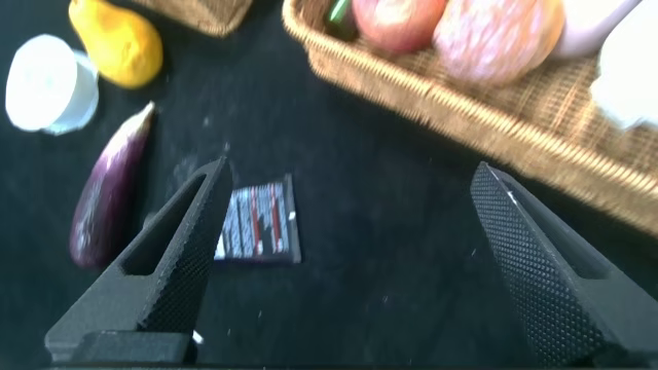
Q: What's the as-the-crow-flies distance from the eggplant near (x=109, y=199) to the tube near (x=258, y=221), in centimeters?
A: Approximately 15.4 cm.
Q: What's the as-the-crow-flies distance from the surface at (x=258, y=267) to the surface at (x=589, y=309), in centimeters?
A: Approximately 26.1 cm.
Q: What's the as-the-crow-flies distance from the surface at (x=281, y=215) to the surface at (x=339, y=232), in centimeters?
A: Approximately 5.4 cm.
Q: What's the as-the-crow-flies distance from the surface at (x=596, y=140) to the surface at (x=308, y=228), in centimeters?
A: Approximately 22.6 cm.
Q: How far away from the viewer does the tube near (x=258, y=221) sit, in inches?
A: Approximately 11.3 in.
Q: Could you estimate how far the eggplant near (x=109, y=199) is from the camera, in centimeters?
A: Approximately 31.8 cm.
